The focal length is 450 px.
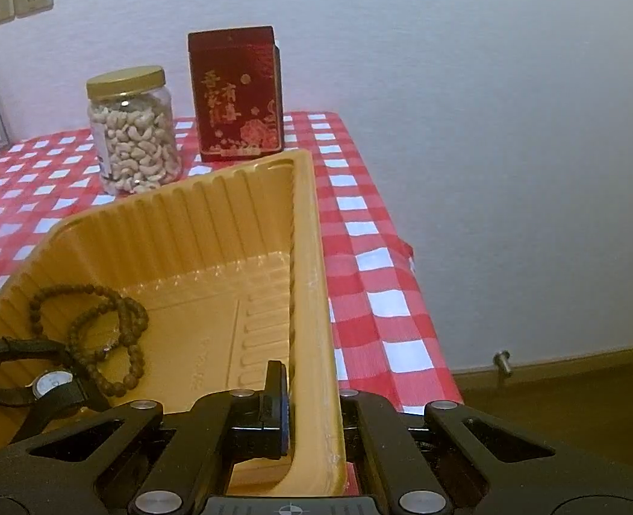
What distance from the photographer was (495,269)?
3.218 feet

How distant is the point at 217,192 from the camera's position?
304mm

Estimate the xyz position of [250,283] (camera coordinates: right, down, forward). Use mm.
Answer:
(-40, 16, 273)

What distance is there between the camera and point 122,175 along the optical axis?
0.476 m

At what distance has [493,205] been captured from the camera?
0.891 meters

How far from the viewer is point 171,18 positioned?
0.656 m

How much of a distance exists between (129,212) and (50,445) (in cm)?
27.0

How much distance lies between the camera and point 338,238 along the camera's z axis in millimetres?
396

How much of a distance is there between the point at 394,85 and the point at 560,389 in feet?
3.338

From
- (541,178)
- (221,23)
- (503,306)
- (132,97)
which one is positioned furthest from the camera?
(503,306)

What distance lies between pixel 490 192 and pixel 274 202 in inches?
27.55

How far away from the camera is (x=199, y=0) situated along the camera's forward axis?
64.5 centimetres

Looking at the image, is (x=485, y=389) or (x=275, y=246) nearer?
(x=275, y=246)

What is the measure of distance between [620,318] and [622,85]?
0.700 metres

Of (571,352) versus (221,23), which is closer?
(221,23)

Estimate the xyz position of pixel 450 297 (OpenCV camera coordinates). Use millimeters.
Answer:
(312, 92, 1014)

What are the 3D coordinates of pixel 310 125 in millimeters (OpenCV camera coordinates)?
(-8, -205, 685)

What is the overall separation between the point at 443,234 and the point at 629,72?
565mm

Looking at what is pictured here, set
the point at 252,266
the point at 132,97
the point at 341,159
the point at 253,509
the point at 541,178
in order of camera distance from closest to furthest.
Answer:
the point at 253,509, the point at 252,266, the point at 132,97, the point at 341,159, the point at 541,178

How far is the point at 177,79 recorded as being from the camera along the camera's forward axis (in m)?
0.713

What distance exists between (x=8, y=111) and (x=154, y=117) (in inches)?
19.57

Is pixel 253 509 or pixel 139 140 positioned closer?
pixel 253 509

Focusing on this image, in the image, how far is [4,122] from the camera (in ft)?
2.310
